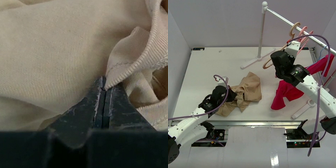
> Camera-to-spot at pixel [134, 100] range? Tell me briefly.
It's roughly 14.3 centimeters from the lens.
> Depth of the t-shirt at [53, 15] from the viewer? Tell me briefly.
Roughly 17.3 centimeters.
> what depth is the spot at pixel [52, 59] at
Tell me briefly.
Around 16.8 centimeters.
> How far away from the viewer does the spot at pixel [36, 53] sit? Tell me briefly.
The spot at pixel [36, 53] sits about 17.1 centimeters away.
> Please report the distance between the lens and the spot at pixel [10, 102]. Tell me briefly.
It's roughly 17.8 centimeters from the lens.
